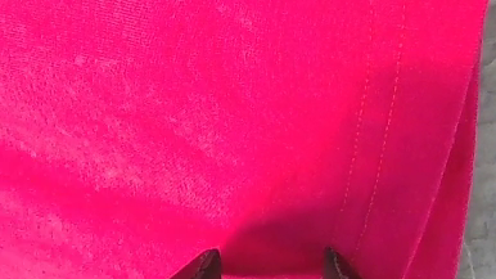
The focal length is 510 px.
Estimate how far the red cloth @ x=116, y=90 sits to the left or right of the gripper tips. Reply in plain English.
My estimate is 37 mm to the left.

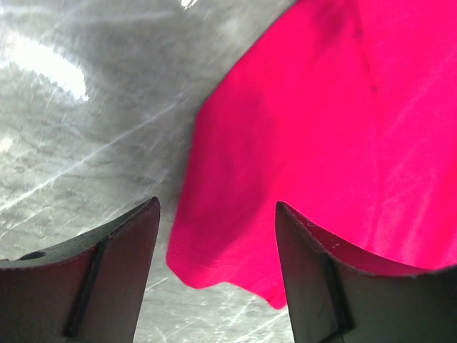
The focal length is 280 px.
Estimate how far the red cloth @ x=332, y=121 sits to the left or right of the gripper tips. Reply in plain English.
My estimate is 68 mm to the right.

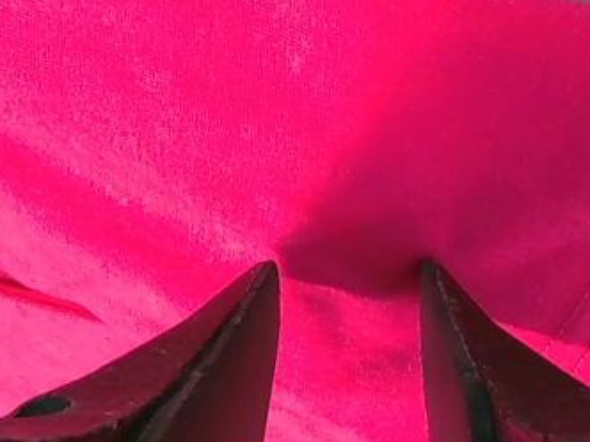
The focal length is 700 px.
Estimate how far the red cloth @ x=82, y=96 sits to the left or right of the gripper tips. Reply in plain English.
My estimate is 49 mm to the left.

